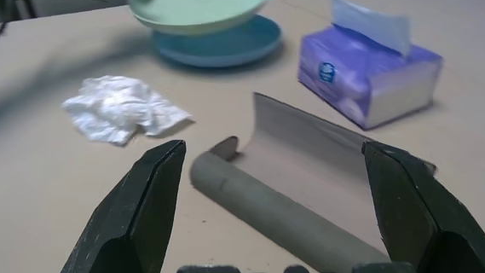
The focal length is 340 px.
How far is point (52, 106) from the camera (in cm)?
35.9
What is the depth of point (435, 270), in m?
0.081
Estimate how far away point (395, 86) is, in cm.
32.5
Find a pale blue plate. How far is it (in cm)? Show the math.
Pixel: (217, 43)
Edge pixels: (160, 54), (281, 35)
Apparent span = sqrt((281 - 160)^2 + (54 - 35)^2) = 122 px
Physical span ≈ 17.2 cm
Depth = focal length * physical span / apparent span = 340 * 17.2 / 122 = 47.9 cm
